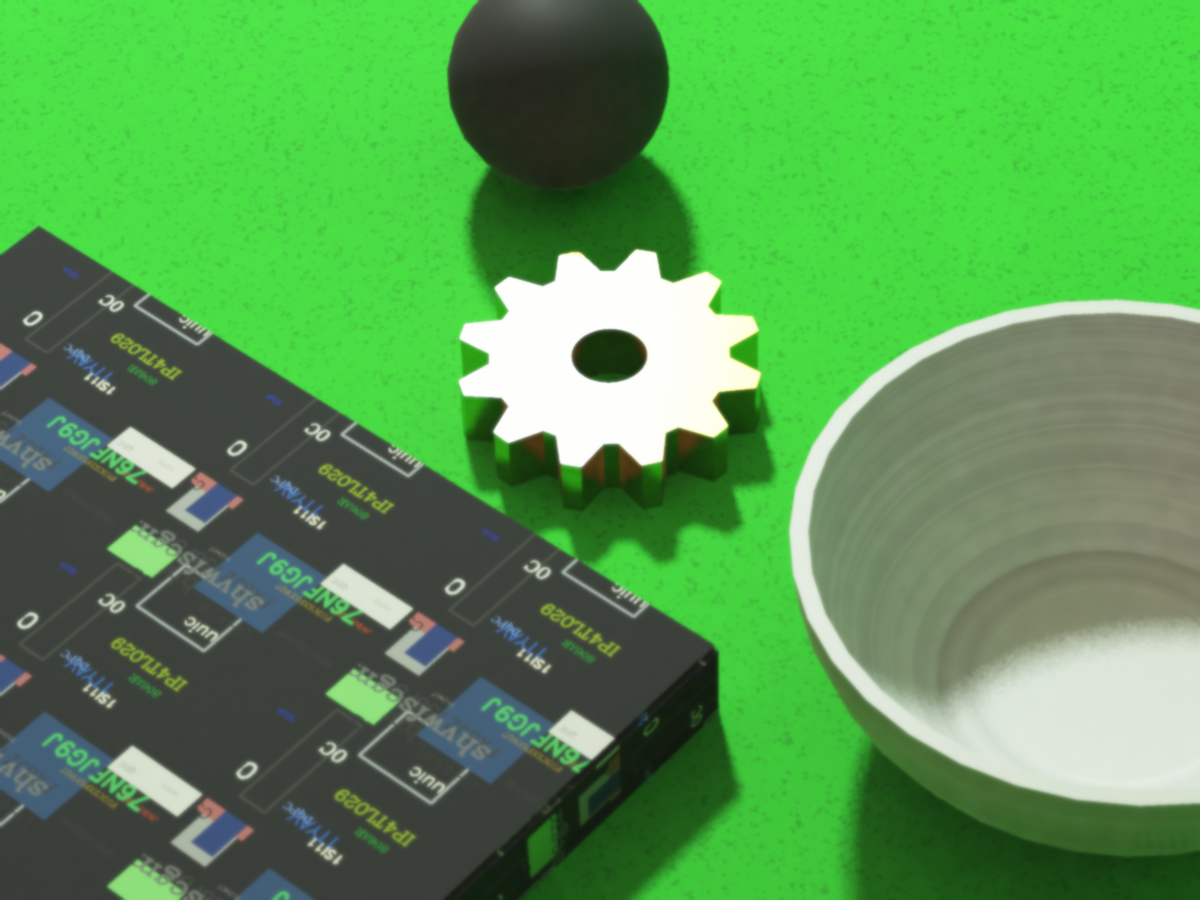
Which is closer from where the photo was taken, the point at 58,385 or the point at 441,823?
the point at 441,823

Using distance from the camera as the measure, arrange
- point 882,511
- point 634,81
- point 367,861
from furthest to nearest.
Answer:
point 634,81 > point 882,511 > point 367,861

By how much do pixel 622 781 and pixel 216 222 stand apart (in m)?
0.16

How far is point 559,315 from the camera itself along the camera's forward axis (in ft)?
2.46

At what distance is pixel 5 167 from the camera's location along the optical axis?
2.623ft

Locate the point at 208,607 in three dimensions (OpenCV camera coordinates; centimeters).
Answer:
(-6.7, 2.7, 69.7)

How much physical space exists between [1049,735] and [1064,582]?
35mm

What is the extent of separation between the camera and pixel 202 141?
80.3cm

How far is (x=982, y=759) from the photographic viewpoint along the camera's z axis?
63.9 centimetres

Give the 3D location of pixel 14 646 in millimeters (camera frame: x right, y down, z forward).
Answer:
(-100, 34, 692)

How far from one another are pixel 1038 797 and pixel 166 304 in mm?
219

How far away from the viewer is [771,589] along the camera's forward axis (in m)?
0.72

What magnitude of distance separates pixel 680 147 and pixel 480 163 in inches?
1.55

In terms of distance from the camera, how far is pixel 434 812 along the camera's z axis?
66.5 centimetres

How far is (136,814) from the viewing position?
66.7cm

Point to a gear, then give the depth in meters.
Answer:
(616, 422), 0.731 meters

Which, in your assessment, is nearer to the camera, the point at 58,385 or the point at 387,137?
the point at 58,385

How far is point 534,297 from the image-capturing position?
2.473 feet
